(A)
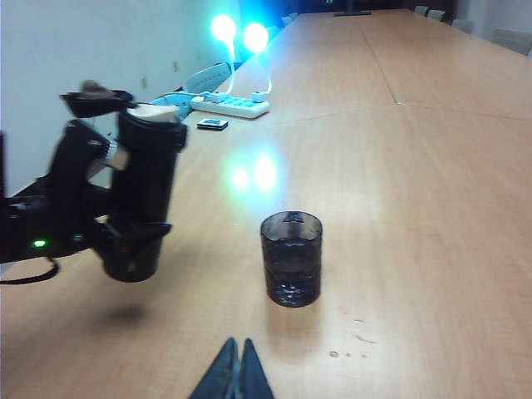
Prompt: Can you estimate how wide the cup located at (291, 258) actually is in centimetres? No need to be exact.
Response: 7

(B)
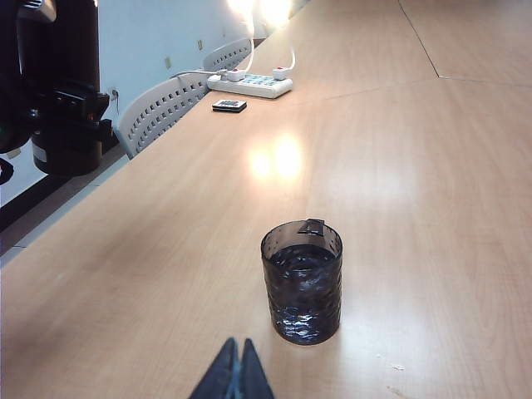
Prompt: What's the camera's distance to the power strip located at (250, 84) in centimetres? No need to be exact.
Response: 113

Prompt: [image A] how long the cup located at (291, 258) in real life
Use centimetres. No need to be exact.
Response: 12

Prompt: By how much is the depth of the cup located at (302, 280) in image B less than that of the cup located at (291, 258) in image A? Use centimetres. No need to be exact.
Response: 11

